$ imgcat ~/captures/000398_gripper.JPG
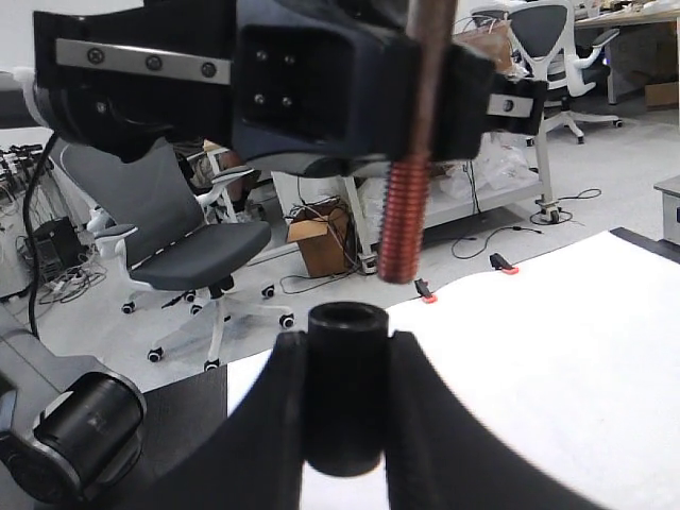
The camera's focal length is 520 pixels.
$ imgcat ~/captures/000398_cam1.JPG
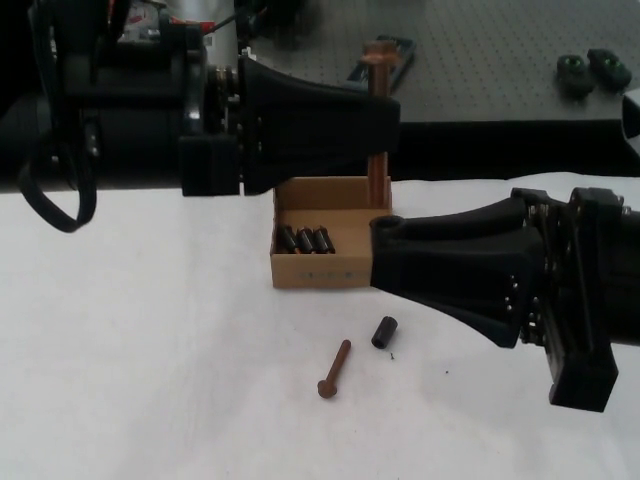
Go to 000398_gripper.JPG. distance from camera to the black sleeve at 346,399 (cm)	10.7
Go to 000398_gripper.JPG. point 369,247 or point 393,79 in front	point 393,79
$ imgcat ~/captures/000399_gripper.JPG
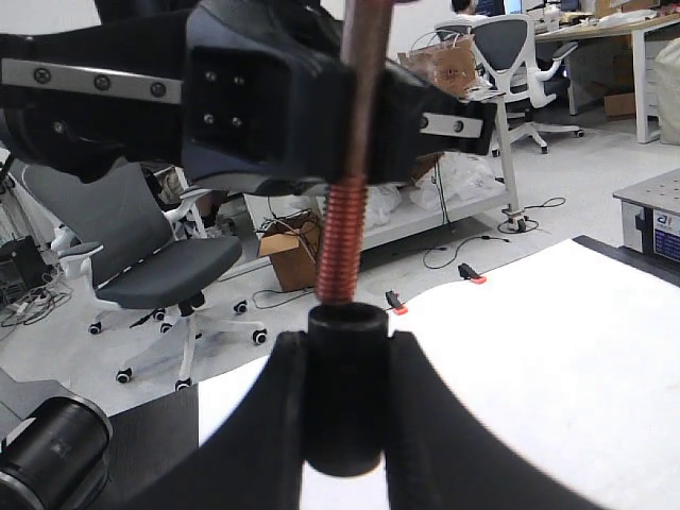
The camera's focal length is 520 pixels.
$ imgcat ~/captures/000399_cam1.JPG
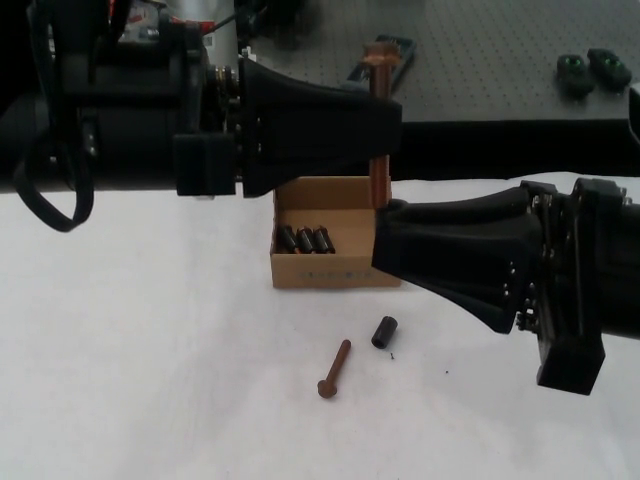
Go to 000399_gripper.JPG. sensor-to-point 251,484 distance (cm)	7.1
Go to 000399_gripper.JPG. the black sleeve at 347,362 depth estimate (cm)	10.6
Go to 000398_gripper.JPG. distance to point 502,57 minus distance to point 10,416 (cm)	199.3
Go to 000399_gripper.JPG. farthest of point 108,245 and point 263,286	point 263,286
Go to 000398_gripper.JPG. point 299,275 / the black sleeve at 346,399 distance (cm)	255.4
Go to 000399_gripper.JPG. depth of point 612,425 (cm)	46.9
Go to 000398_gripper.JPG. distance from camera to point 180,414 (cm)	63.8
